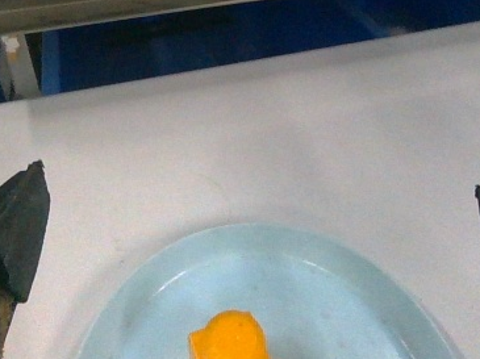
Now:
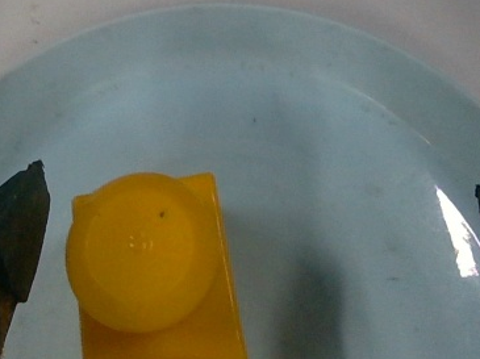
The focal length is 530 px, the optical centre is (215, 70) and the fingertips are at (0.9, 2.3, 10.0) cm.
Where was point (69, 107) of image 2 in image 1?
[153, 297]
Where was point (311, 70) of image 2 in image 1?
[280, 254]
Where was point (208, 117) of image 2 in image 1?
[230, 290]
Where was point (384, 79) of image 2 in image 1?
[320, 253]
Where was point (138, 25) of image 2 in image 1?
[186, 244]
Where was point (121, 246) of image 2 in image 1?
[228, 340]
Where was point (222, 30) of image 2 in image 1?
[230, 239]
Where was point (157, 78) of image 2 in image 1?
[199, 272]
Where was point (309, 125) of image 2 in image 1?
[285, 285]
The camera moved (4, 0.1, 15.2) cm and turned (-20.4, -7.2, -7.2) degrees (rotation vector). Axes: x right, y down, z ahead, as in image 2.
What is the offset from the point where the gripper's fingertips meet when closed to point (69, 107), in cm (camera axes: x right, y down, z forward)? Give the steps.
Match in image 1: (153, 297)
Lens distortion: small
Without the rotation = (153, 297) rotated by (20.4, 7.2, 7.2) degrees = (208, 91)
Shift in x = 208 - 69 = 139 px
Pixels from centre = 208 - 215 = -7 px
Depth = (focal length · move right - pixels from centre · move ahead) / shift = (530 · 4 - (-7) · 15.2) / 139 = (2120 - (-106.4)) / 139 = 2226.4 / 139 = 16.0 cm
Right of the camera = (x - centre x) · depth / focal length = (69 - 215) · 16.0 / 530 = -4.4 cm
Down from the camera = (y - centre y) · depth / focal length = (107 - 70) · 16.0 / 530 = 1.1 cm
From the fingertips = (right, down, depth) - fingertips = (-4.4, 1.1, 16.0) - (0.9, 2.3, 10.0) = (-5.3, -1.2, 6.0) cm
Would closing now pinch that exact spot? no
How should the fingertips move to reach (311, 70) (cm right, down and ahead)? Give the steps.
Match in image 1: (280, 254)
Lens distortion: small
Without the rotation = (280, 254) rotated by (20.4, 7.2, 7.2) degrees = (332, 71)
Shift in x = 332 - 311 = 21 px
Pixels from centre = 332 - 215 = 117 px
Depth = (focal length · move right - pixels from centre · move ahead) / shift = (530 · 4 - 117 · 15.2) / 21 = (2120 - 1778.4) / 21 = 341.6 / 21 = 16.3 cm
Right of the camera = (x - centre x) · depth / focal length = (311 - 215) · 16.3 / 530 = 3.0 cm
Down from the camera = (y - centre y) · depth / focal length = (70 - 70) · 16.3 / 530 = 0.0 cm
From the fingertips = (right, down, depth) - fingertips = (3.0, 0.0, 16.3) - (0.9, 2.3, 10.0) = (2.1, -2.3, 6.3) cm
Would closing now pinch that exact spot? no
